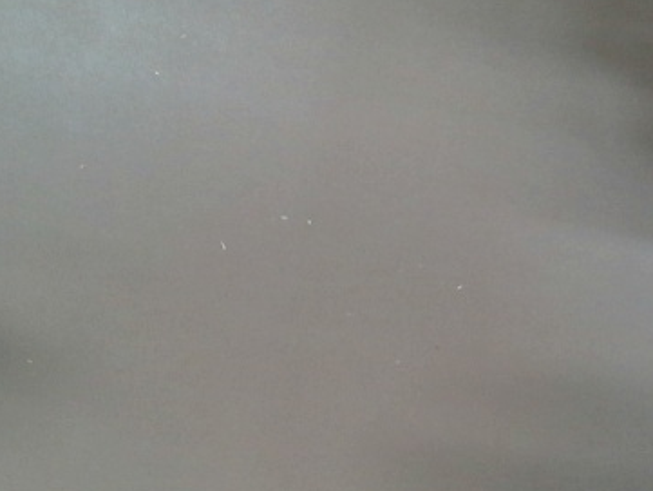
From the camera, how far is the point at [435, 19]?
It's roughly 540 millimetres from the lens.

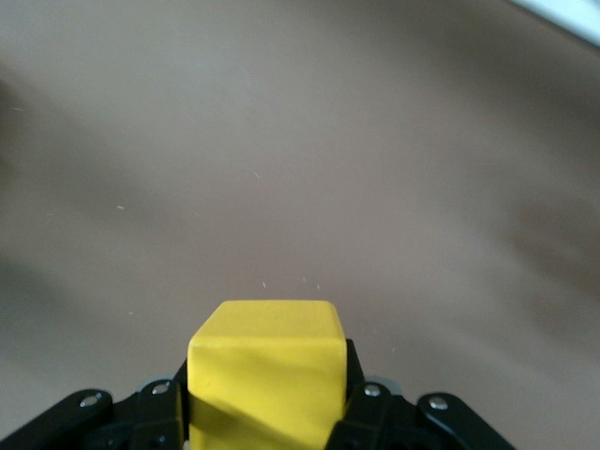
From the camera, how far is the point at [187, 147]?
It's roughly 472 millimetres from the lens.

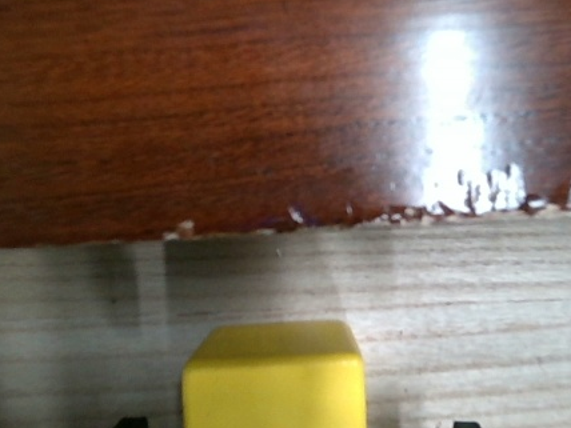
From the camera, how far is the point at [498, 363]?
It's roughly 183 millimetres from the lens.

